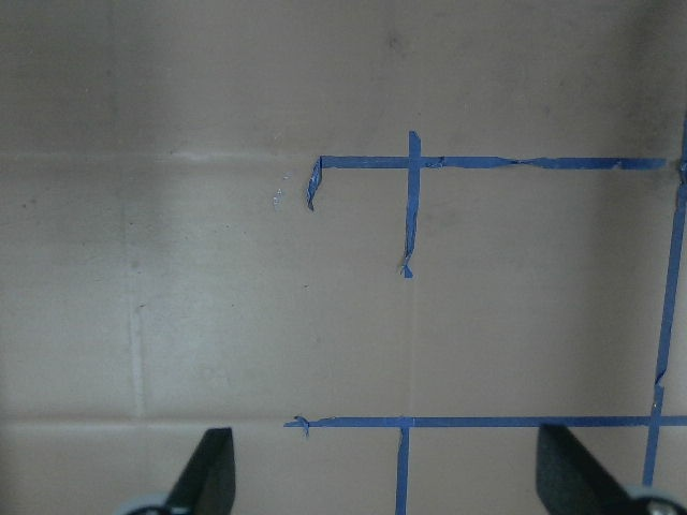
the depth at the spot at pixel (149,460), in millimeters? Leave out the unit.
476
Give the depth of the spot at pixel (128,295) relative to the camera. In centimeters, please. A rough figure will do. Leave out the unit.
45
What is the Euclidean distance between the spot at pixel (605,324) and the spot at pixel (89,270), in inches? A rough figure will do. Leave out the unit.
19
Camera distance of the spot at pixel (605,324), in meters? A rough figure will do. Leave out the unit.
0.46
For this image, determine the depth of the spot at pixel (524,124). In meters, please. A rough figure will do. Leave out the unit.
0.43
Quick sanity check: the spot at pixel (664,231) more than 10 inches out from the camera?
yes
